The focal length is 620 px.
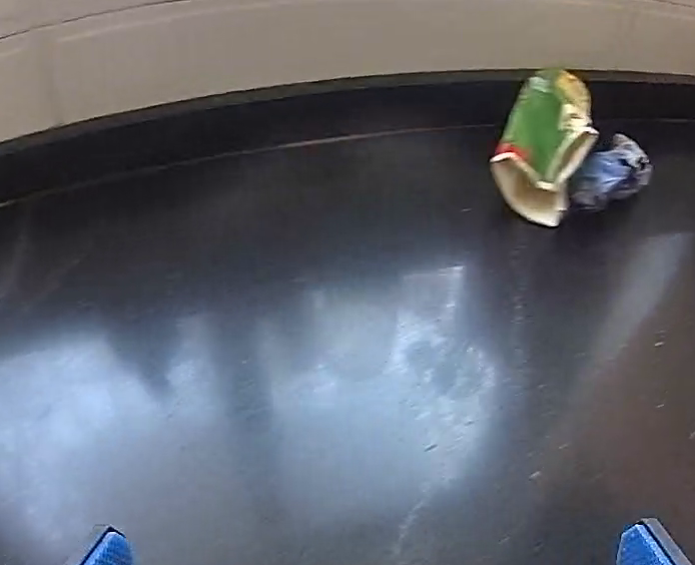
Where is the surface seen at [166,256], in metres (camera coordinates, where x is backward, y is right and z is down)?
(-0.346, -0.104, -0.016)

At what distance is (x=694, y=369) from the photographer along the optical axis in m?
0.30

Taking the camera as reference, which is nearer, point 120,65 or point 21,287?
point 21,287

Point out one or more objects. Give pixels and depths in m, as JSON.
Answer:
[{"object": "dark counter", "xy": [265, 408], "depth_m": 0.273}]

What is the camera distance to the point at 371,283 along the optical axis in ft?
1.09

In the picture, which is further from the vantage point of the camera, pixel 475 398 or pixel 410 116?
pixel 410 116

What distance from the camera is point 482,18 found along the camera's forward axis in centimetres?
41.7

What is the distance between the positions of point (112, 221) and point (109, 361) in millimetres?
116

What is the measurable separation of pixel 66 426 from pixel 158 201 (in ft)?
0.56

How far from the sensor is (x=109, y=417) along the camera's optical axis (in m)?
0.27

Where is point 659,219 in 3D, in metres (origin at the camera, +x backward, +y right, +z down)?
(-0.393, 0.218, -0.049)

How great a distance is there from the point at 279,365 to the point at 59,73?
247 mm

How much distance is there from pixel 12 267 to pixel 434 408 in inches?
10.40

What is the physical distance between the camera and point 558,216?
1.222ft

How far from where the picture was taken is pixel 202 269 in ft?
1.11

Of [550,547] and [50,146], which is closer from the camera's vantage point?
[550,547]

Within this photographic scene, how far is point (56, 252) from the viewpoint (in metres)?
0.35

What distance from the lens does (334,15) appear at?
390mm
